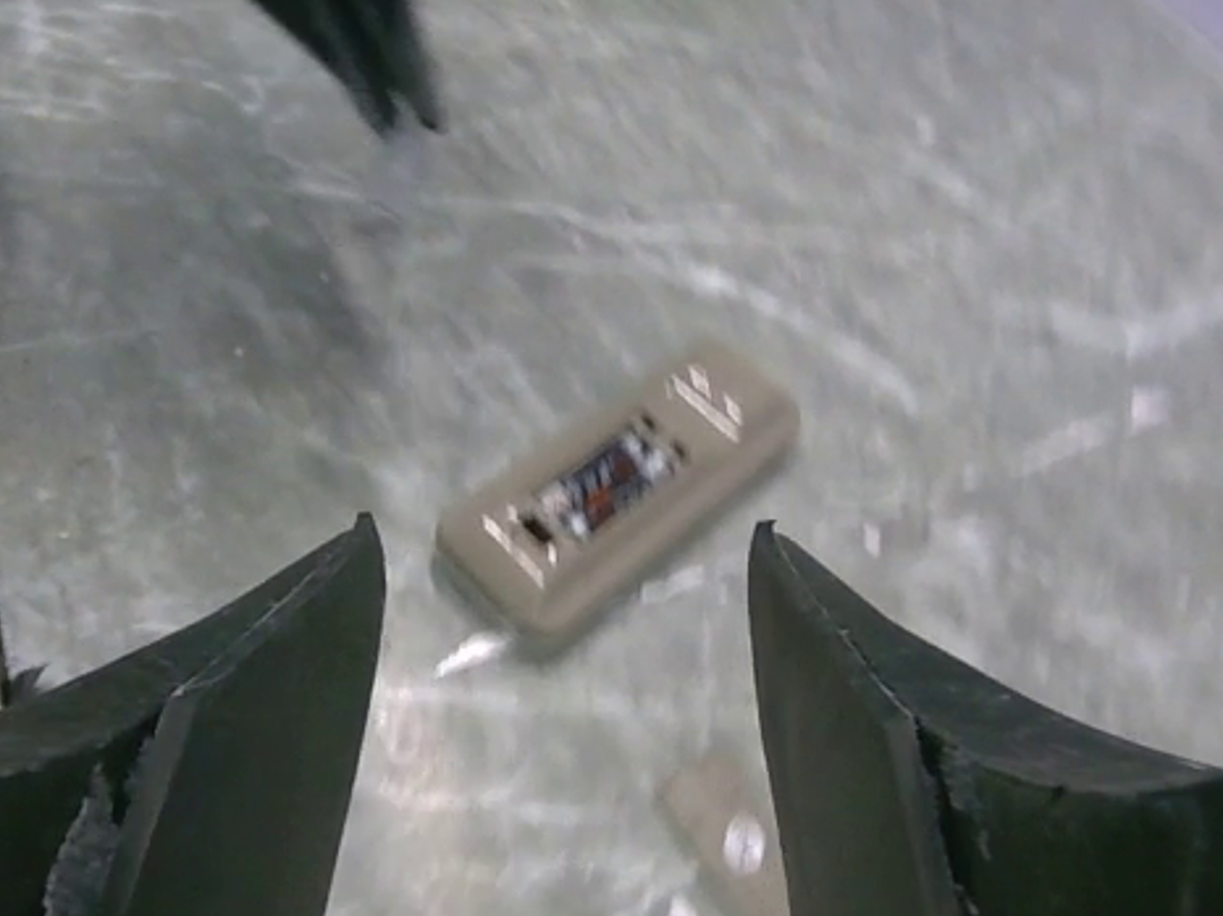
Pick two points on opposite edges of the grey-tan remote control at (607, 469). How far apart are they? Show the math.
Real size ≈ 4.8 cm
Edge pixels: (572, 427), (672, 549)
Apparent size = sqrt((672 - 572)^2 + (549 - 427)^2) = 158 px
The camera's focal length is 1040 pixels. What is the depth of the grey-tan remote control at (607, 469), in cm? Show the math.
Depth = focal length * real size / apparent size = 1040 * 4.8 / 158 = 31.6 cm
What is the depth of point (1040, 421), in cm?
40.6
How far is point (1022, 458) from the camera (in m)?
0.39
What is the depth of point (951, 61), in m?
0.56
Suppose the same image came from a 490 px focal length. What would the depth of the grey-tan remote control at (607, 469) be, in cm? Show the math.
Depth = focal length * real size / apparent size = 490 * 4.8 / 158 = 14.9 cm
